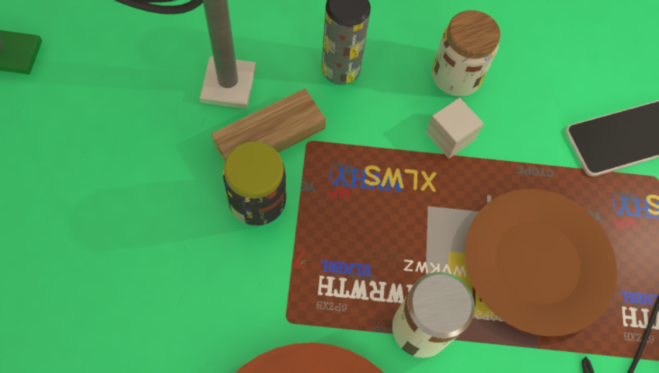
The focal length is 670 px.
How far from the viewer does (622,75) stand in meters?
0.92

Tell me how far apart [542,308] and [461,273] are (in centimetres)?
9.8

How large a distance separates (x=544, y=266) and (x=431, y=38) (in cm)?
34.7

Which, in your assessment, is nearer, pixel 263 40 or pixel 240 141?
pixel 240 141

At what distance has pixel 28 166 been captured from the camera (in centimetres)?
82.6

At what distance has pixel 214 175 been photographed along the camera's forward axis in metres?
0.83

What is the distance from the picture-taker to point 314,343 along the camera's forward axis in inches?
29.08

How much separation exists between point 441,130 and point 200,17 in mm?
370

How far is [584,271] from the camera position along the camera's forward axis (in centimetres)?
80.1

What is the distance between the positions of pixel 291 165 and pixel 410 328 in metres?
0.27

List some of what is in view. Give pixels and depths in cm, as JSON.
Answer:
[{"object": "can", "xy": [433, 314], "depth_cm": 65.3}, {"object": "jar", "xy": [255, 183], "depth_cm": 72.7}]

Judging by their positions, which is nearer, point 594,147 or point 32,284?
point 32,284

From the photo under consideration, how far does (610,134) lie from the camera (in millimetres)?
875

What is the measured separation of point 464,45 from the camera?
80.8 cm

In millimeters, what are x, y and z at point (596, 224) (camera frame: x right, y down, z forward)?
(324, 47, 817)

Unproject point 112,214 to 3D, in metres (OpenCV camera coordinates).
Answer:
(-0.260, 0.033, 0.807)

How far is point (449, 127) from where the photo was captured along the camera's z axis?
825 mm

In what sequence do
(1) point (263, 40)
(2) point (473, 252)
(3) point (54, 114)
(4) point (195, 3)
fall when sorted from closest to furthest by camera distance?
(4) point (195, 3) → (2) point (473, 252) → (3) point (54, 114) → (1) point (263, 40)
